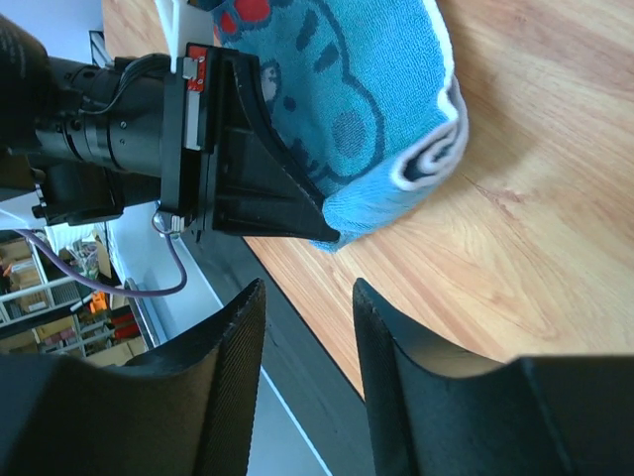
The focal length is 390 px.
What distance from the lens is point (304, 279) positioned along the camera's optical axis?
1.065ft

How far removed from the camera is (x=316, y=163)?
0.799 ft

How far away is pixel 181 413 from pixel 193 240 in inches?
18.04

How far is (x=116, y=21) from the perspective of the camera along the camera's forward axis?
0.51 m

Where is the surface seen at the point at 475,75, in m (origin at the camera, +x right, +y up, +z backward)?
(0.073, 0.072, -0.172)

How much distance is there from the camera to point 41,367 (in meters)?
0.03

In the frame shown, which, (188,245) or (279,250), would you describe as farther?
(188,245)

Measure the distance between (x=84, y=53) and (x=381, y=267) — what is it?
645mm

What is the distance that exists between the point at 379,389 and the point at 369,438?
0.26 meters

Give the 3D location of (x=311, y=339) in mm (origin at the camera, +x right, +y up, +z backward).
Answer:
(-1, -91, -339)

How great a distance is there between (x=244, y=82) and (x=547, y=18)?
13.7 cm

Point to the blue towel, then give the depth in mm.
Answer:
[367,99], 206 mm

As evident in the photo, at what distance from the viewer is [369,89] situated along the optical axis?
0.664 ft

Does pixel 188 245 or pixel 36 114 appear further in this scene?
pixel 188 245

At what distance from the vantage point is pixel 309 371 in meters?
0.35

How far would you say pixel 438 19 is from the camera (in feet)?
0.55

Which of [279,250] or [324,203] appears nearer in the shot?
[324,203]

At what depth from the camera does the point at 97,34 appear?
0.60 meters
